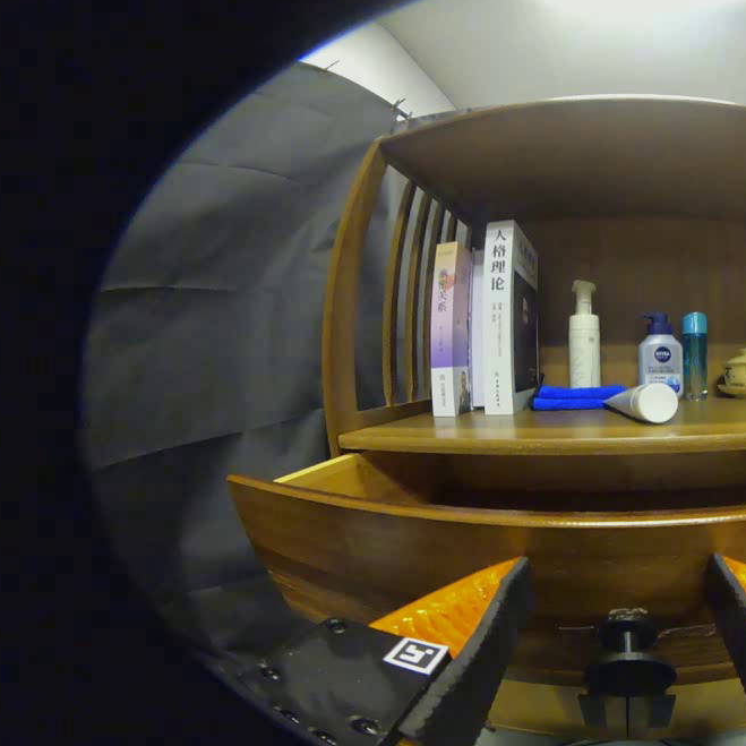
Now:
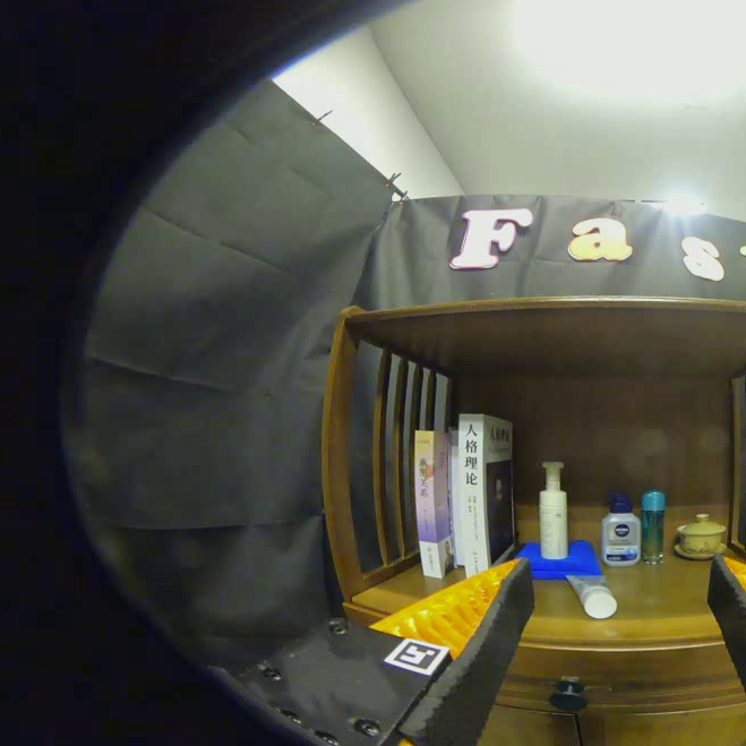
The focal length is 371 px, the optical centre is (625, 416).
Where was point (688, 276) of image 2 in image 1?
hidden
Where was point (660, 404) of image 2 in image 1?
[692, 244]
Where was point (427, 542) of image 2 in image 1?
[440, 369]
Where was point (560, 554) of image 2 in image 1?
[594, 383]
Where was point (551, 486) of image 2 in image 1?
[583, 308]
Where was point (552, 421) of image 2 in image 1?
[580, 260]
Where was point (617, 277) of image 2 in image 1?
hidden
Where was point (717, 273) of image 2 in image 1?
hidden
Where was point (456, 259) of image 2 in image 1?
hidden
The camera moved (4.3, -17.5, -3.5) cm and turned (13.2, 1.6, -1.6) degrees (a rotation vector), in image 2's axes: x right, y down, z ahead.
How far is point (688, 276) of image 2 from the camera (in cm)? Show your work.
In image 1: hidden, so can't triangulate
Depth: about 141.0 cm
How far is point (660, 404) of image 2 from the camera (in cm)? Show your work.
In image 1: (692, 244)
Lens distortion: too large to triangulate
Depth: about 67.6 cm
